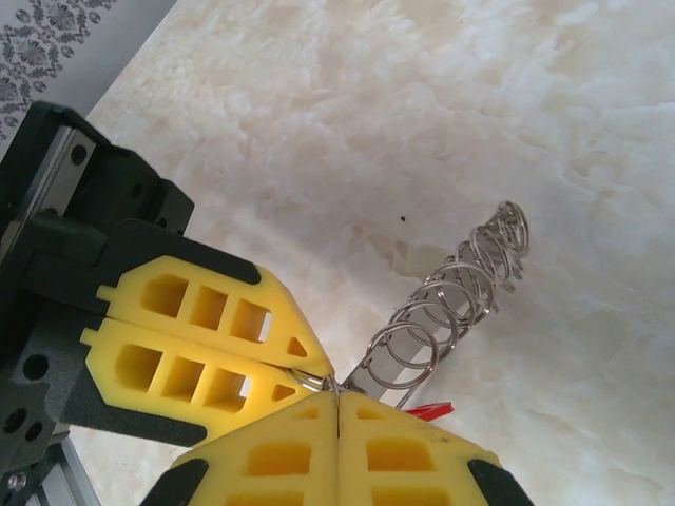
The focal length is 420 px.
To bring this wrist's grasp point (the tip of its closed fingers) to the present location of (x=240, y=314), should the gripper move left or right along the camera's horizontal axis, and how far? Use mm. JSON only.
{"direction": "left", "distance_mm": 27}

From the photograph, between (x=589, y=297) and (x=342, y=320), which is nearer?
(x=589, y=297)

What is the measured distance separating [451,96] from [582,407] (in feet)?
0.72

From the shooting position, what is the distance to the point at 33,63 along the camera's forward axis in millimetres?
537

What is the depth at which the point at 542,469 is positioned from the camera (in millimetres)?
199

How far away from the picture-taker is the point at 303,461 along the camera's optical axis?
0.07m

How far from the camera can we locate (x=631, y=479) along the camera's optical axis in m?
0.18

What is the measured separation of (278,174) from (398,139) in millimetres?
105

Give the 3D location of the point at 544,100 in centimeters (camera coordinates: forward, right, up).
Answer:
(27.0, 13.6, 10.3)

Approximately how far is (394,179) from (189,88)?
29.9cm

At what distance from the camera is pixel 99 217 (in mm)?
133

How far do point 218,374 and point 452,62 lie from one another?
0.30m

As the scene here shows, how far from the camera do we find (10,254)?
10.5cm

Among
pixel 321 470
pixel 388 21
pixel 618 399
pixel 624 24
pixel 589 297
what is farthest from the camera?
pixel 388 21

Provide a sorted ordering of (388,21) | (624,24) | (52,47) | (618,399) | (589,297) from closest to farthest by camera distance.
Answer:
(618,399), (589,297), (624,24), (388,21), (52,47)

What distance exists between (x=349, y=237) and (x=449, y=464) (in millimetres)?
239

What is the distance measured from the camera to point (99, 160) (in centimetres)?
13.6

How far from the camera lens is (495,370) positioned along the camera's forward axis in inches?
8.84

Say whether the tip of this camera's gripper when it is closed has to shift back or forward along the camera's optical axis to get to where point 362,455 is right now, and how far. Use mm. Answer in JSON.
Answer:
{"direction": "back", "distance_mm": 27}

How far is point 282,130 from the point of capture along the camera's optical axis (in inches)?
14.57

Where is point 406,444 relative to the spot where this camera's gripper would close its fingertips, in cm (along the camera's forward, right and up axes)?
(-2.2, 1.1, 0.3)

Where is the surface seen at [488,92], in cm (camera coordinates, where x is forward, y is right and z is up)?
(29.1, 10.7, 11.7)

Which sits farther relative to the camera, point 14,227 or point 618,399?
point 618,399

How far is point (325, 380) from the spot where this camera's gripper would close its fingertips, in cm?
2.5

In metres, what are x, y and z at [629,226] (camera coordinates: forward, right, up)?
(0.222, 0.158, 0.017)

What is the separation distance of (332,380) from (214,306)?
39 millimetres

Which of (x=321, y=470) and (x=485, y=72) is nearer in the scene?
(x=321, y=470)
